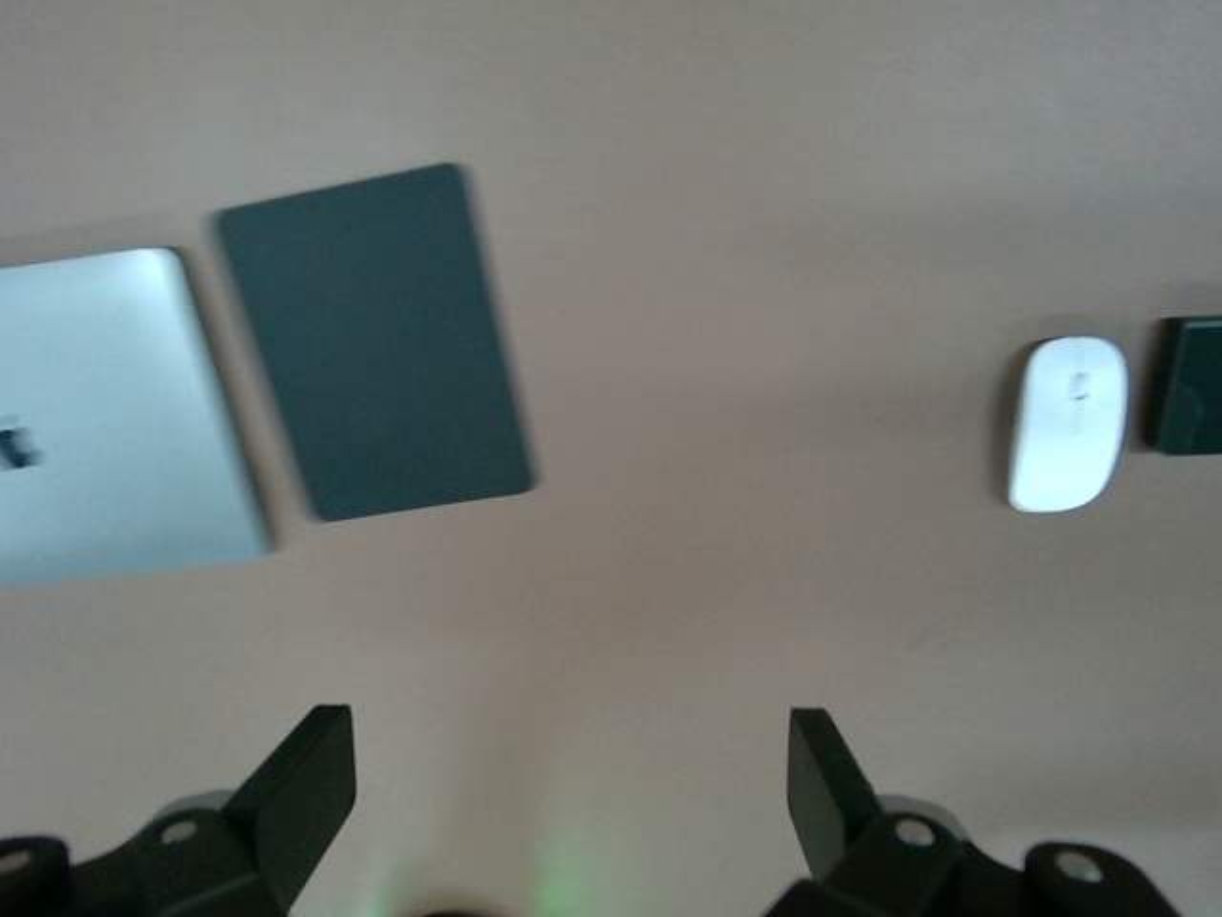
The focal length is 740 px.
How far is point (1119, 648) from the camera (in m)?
0.521
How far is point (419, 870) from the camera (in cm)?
62.3
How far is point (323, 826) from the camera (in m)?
0.137
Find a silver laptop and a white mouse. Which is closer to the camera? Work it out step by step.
Silver laptop: pixel (125, 478), depth: about 49.6 cm
White mouse: pixel (1075, 381), depth: about 43.7 cm
Compare the depths: 43.7 < 49.6
Closer to the camera: white mouse
